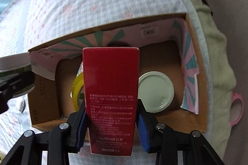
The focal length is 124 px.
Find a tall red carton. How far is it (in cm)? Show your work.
Location: (112, 93)
Edges: (84, 101), (137, 101)
Apparent size = 137 - 84 = 53 px
Actual size ≈ 3.9 cm
Depth = focal length * actual size / apparent size = 124 * 3.9 / 53 = 9.1 cm
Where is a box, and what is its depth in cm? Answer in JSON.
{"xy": [103, 27], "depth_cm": 17.3}
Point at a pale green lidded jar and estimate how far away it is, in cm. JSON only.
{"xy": [156, 92], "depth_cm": 18.5}
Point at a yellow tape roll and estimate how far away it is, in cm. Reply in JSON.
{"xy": [78, 93], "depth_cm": 18.6}
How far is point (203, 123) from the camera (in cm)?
11.3
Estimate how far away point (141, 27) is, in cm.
17.1
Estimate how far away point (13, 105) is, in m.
0.385
